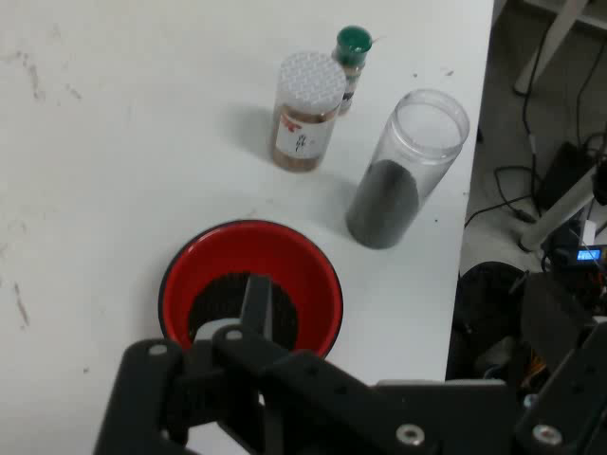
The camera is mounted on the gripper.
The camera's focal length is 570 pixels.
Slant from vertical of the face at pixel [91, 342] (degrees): 90
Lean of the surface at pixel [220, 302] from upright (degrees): 89
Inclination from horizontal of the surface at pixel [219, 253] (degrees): 71
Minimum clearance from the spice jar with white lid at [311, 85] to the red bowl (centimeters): 9.6
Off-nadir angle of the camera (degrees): 29
